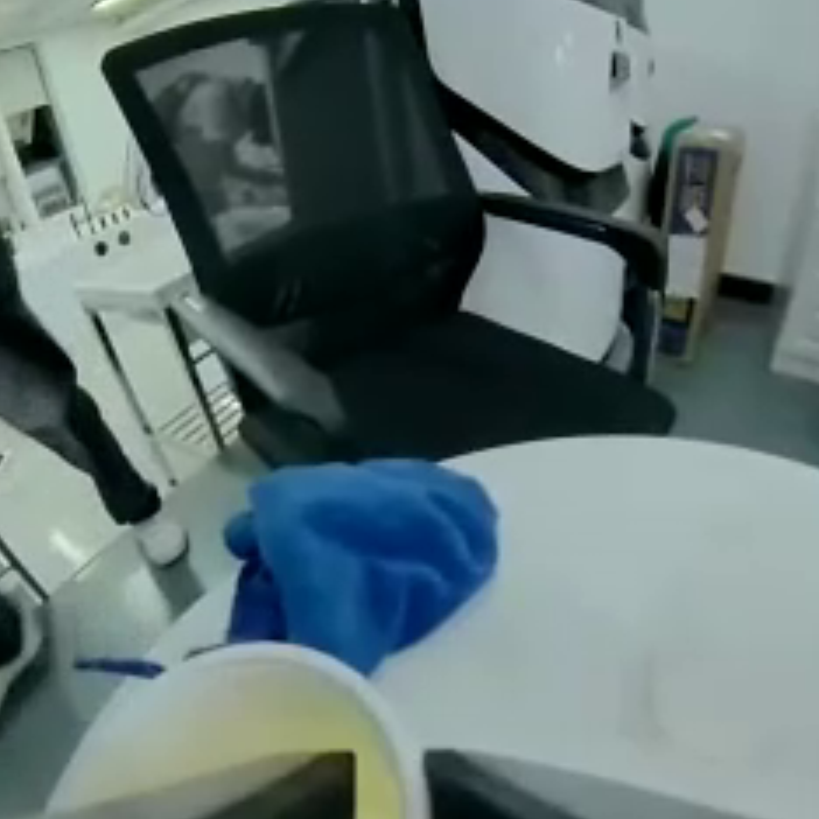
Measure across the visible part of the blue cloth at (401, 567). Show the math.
True size ≈ 11.2 cm
Endpoints: (240, 573), (496, 564)
Size in the image = √((496 - 240)² + (573 - 564)²) = 256 px
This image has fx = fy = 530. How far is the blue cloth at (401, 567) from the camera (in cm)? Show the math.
Distance from the camera = focal length · true size / size in the image = 530 · 11.2 / 256 = 23.2 cm
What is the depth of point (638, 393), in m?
0.704
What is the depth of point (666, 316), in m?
1.427
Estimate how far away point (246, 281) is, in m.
0.652
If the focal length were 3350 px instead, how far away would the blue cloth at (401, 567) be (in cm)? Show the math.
Distance from the camera = focal length · true size / size in the image = 3350 · 11.2 / 256 = 146.6 cm
